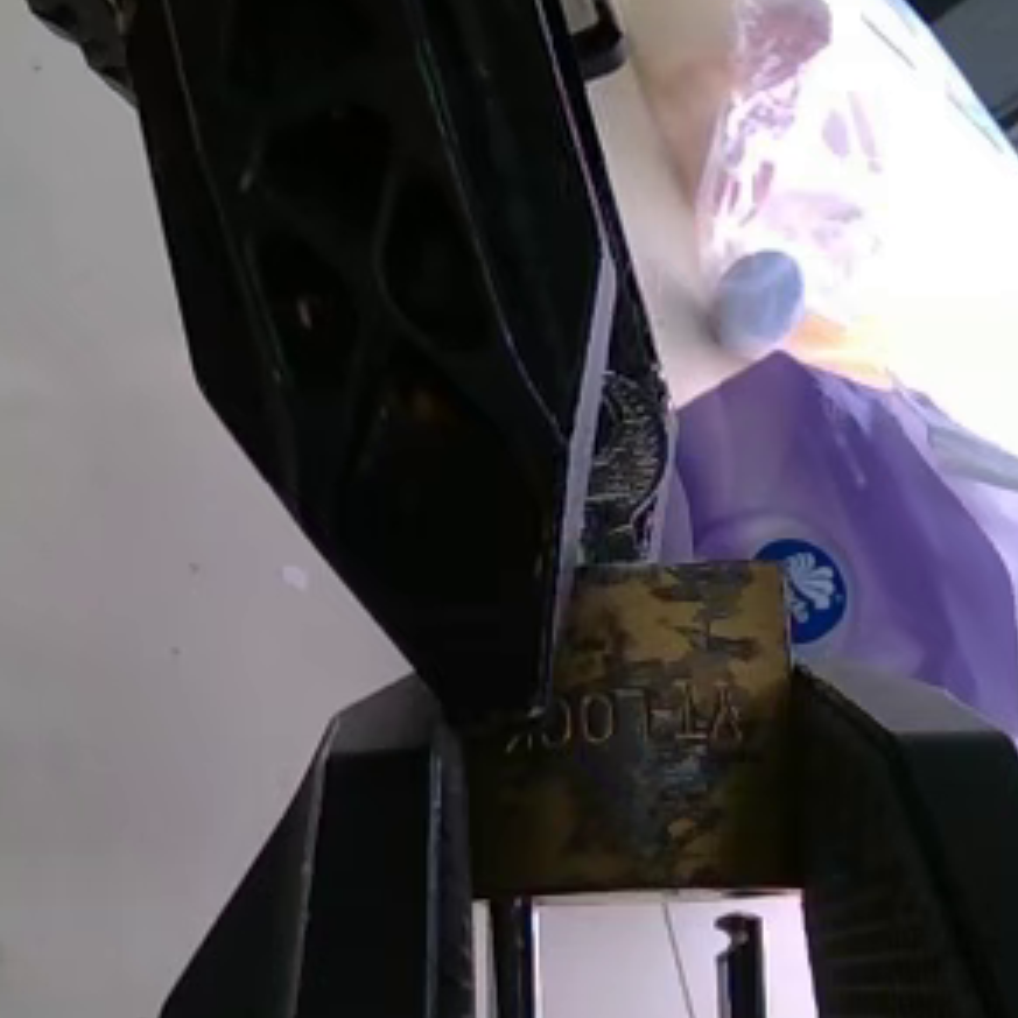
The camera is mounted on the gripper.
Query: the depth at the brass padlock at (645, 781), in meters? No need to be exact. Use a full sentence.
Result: The range from the camera to the brass padlock at (645, 781) is 0.09 meters.
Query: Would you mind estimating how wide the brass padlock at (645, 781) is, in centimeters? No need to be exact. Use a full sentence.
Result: The physical width of the brass padlock at (645, 781) comes out to 2 centimeters.
